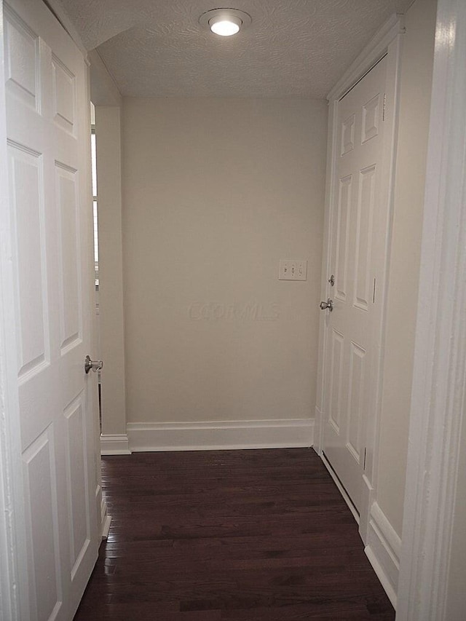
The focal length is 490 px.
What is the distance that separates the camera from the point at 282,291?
3119 millimetres

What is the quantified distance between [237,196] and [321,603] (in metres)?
2.16

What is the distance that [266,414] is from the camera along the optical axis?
3229mm

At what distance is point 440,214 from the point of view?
1.10 m

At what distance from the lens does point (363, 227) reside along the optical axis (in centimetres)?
235

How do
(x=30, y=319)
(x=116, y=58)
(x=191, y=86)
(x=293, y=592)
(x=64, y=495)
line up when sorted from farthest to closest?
(x=191, y=86), (x=116, y=58), (x=293, y=592), (x=64, y=495), (x=30, y=319)

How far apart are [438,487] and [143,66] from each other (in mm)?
2240

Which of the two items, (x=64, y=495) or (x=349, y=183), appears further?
(x=349, y=183)

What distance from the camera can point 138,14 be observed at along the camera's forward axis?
177 cm

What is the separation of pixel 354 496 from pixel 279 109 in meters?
2.23

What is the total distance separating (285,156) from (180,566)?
2.29 meters

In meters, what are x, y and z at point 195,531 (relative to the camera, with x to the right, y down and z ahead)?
(-0.18, 1.04, 2.32)

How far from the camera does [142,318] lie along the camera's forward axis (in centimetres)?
307

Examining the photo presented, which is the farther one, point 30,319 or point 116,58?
point 116,58

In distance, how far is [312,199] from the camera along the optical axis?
10.0 ft

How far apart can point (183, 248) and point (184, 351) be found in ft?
2.12

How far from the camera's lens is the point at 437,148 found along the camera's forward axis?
1.11 meters

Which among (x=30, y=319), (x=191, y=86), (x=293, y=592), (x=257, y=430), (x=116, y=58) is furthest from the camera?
(x=257, y=430)

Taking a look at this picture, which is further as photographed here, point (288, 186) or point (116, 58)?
point (288, 186)

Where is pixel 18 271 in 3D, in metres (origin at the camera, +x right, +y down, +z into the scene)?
(-0.53, -0.10, 1.22)

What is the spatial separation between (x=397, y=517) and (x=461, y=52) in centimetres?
160

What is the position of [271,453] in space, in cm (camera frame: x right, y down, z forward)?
(25, 92, 316)

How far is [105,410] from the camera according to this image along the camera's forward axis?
3.06 metres
